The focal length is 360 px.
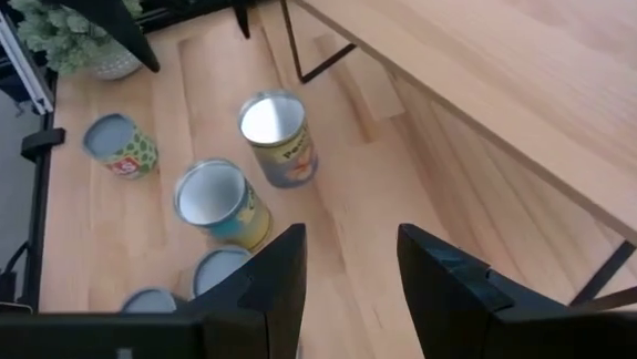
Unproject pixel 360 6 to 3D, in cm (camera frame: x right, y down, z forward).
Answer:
(4.0, -16.5, 33.7)

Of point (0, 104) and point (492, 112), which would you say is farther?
point (0, 104)

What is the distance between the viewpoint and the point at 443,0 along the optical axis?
32.6 centimetres

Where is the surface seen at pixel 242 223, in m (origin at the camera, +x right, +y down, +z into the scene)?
(-0.071, 0.041, 0.338)

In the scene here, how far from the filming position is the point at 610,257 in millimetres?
347

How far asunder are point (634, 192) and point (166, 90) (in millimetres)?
539

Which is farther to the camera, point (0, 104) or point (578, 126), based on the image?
point (0, 104)

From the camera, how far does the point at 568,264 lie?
13.76 inches

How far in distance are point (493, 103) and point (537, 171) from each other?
60mm

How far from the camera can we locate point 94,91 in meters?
0.55

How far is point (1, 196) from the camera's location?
1.575ft

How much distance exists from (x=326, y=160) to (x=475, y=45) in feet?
0.68

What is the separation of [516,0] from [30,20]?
56.0 cm

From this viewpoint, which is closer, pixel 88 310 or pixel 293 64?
pixel 88 310

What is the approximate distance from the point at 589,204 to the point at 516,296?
0.22 metres

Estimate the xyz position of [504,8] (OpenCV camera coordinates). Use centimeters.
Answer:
(16.5, -15.2, 31.2)

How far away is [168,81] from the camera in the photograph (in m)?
0.53

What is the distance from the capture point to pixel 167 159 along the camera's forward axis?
47.1cm

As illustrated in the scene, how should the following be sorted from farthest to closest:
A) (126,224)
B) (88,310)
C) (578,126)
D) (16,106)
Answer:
(16,106)
(126,224)
(88,310)
(578,126)

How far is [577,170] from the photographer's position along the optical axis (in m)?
0.24

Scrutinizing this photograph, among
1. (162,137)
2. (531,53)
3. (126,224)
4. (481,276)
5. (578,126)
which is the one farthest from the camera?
(162,137)

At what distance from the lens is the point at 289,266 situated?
0.250 feet

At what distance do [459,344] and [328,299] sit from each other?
30.9 cm
